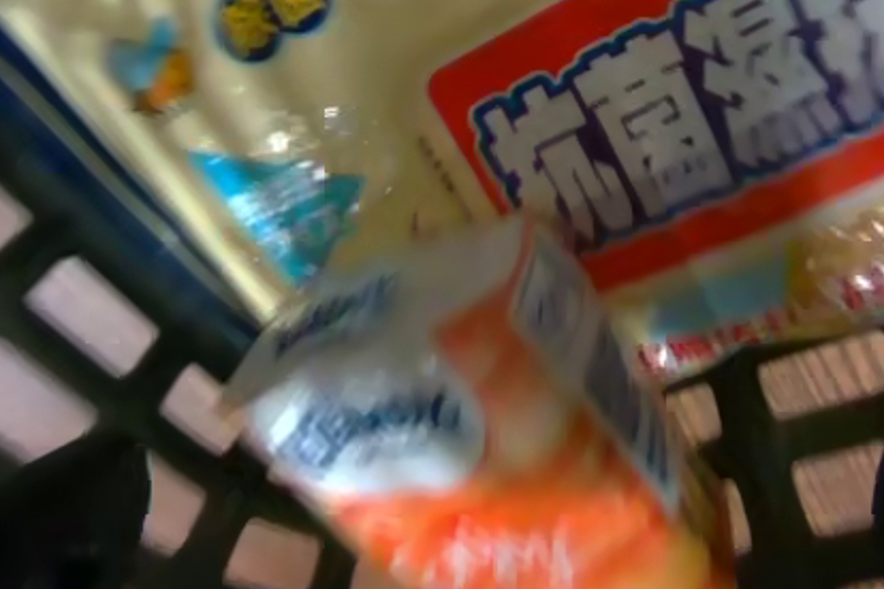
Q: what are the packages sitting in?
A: they look to be in a dark plastic basket or crate with rectangular openings.
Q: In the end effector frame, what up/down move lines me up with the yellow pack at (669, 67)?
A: 4.9cm up.
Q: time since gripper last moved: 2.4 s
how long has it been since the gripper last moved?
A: 2.4 seconds
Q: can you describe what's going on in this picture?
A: it's a close-up of a blurry orange and white package in front of a larger cream-coloured pack with a red label and big white characters. they seem to be in a dark basket or crate with rectangular holes, and a pale surface shows through the gaps.
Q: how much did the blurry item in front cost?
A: i can't tell, since there's no price visible in the photo.
